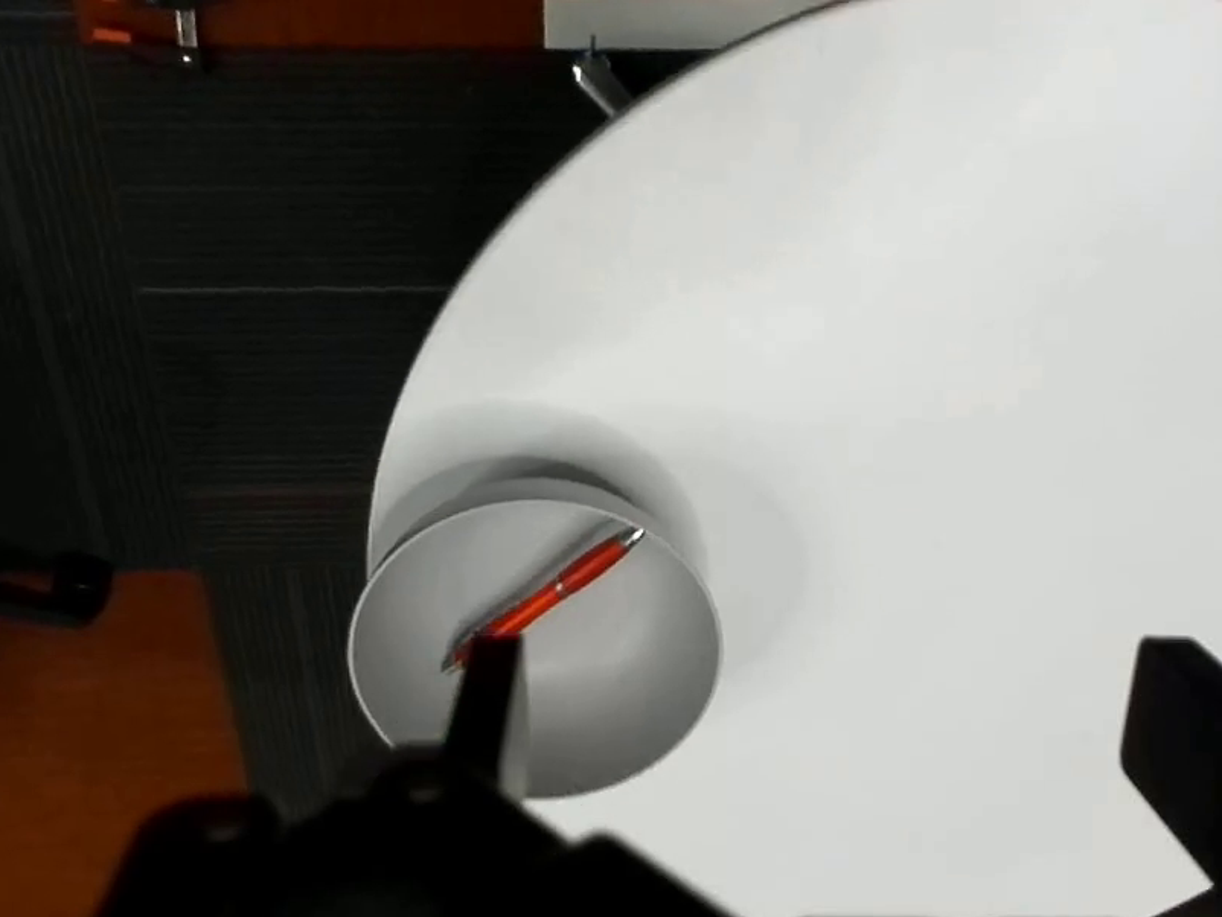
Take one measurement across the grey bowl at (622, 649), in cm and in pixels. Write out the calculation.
Real size ≈ 16.9 cm
Edge pixels: (375, 571), (710, 697)
Size in pixels = √((710 − 375)² + (697 − 571)²) = 358 px
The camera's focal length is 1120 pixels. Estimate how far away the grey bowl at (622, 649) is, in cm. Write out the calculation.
Depth = focal length × real size ÷ size in pixels = 1120 × 16.9 ÷ 358 = 52.9 cm
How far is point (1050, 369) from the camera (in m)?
0.530
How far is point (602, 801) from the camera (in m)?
0.650
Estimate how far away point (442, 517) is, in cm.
48.0
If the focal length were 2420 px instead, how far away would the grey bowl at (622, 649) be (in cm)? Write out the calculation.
Depth = focal length × real size ÷ size in pixels = 2420 × 16.9 ÷ 358 = 114.2 cm
